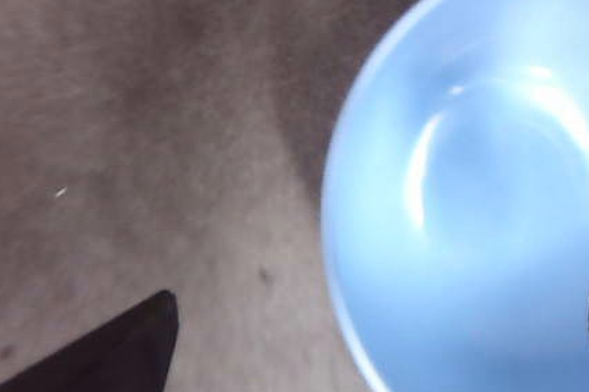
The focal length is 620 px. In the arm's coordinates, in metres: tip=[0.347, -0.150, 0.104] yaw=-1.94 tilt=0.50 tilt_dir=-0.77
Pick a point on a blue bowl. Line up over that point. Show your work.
Blue bowl: at (566, 125)
Spot straight below the gripper: (361, 286)
Offset right in the image ≈ 0.074 m
Offset up in the image ≈ 0.048 m
Image right, in the arm's axes = (cos(yaw), sin(yaw)) = (cos(-1.94), sin(-1.94)) = (-0.361, -0.933)
Image up, in the arm's axes = (-sin(yaw), cos(yaw)) = (0.933, -0.361)
Move = offset right · image right + offset up · image up = 0.074 · (-0.361, -0.933) + 0.048 · (0.933, -0.361) = (0.018, -0.086) m
New position = tip + move = (0.347, -0.150) + (0.018, -0.086) = (0.365, -0.236) m
Length of the move = √(0.018² + (-0.086)²) = 0.088 m
Lined up before moving (within 0.02 m)? 0.088 ≥ 0.02, so no
